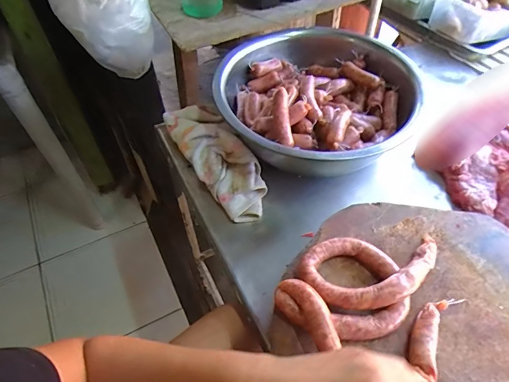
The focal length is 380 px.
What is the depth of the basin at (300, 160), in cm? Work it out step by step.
Endpoints: (213, 96), (425, 96)
True size ≈ 40.4 cm
Size in the image = 425 − 213 = 212 px
Depth = focal length × true size ÷ size in the image = 380 × 40.4 ÷ 212 = 72.4 cm
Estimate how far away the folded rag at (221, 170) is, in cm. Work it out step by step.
Endpoints: (179, 109), (261, 216)
True size ≈ 25.4 cm
Size in the image = √((261 − 179)² + (216 − 109)²) = 135 px
Depth = focal length × true size ÷ size in the image = 380 × 25.4 ÷ 135 = 71.5 cm
